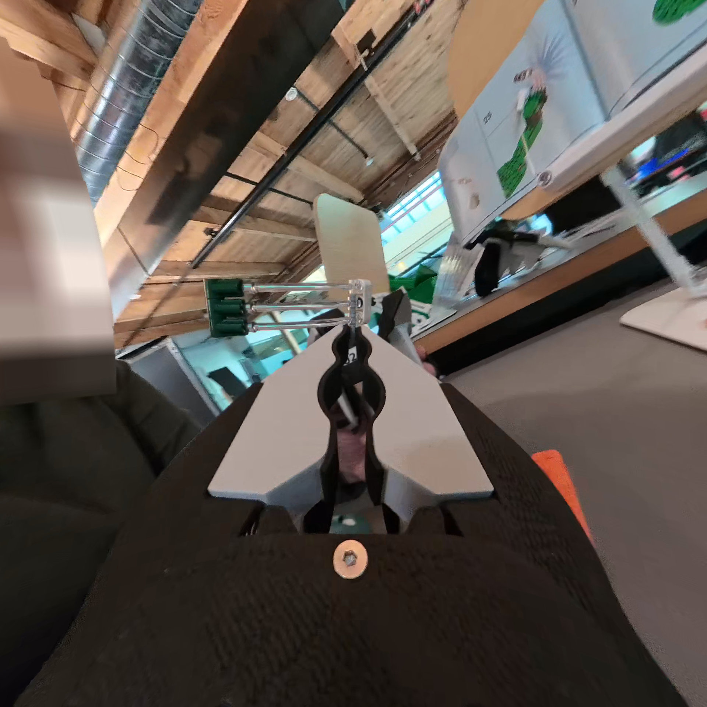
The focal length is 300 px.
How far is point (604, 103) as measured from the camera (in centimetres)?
22.7

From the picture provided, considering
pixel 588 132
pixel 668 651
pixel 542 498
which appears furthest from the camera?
pixel 588 132

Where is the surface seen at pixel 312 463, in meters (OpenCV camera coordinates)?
(-0.010, 0.026, 0.070)

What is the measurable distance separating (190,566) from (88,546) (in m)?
0.315

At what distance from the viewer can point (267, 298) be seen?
4.269 metres

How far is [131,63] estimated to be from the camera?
5.088ft

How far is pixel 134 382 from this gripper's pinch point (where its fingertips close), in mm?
410

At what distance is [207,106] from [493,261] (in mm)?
2474

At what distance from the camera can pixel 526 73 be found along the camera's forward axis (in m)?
0.274

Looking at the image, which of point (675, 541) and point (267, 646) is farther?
point (675, 541)

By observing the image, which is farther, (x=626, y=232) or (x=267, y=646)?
(x=626, y=232)

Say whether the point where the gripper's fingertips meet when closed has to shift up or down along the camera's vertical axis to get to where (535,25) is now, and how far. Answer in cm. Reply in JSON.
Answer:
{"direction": "up", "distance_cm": 27.0}

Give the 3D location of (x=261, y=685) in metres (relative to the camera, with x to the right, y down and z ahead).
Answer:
(-0.012, 0.043, 0.038)

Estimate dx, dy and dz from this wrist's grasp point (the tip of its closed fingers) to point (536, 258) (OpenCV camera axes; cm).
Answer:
(33.0, -15.7, 38.1)

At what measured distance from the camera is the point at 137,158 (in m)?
2.255

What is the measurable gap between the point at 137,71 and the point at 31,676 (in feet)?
7.869

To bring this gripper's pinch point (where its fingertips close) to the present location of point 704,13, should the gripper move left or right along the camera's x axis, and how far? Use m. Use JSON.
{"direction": "right", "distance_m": 0.201}

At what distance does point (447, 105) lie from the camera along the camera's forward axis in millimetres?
4909

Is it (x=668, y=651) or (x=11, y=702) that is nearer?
(x=668, y=651)

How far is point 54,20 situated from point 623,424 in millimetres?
3090

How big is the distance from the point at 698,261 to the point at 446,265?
13.45 inches

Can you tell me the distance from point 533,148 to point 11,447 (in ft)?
1.851

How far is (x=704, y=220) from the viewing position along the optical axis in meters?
0.358

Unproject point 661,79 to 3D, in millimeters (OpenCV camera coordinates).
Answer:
(200, -178, 193)

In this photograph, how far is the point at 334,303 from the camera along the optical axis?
14.2cm

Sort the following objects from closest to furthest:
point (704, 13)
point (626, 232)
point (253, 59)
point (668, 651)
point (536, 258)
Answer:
point (668, 651), point (704, 13), point (626, 232), point (536, 258), point (253, 59)

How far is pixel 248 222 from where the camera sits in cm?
460.7
